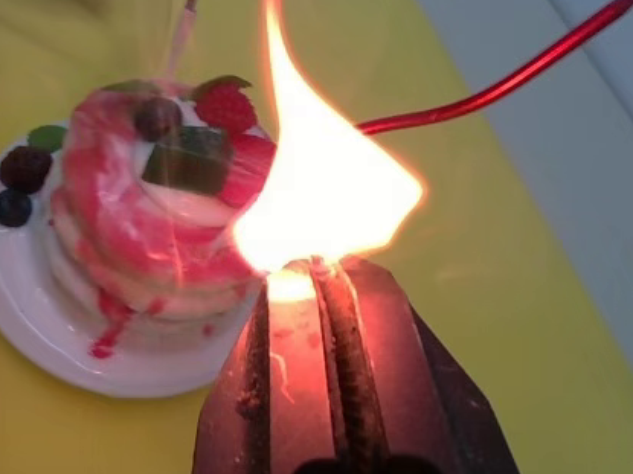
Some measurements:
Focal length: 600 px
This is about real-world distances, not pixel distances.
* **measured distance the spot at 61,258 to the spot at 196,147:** 61 mm
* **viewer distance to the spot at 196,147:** 179 mm
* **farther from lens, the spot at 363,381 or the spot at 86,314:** the spot at 86,314
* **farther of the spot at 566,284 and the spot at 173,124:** the spot at 566,284
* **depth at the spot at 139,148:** 177 mm
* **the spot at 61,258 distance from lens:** 192 mm
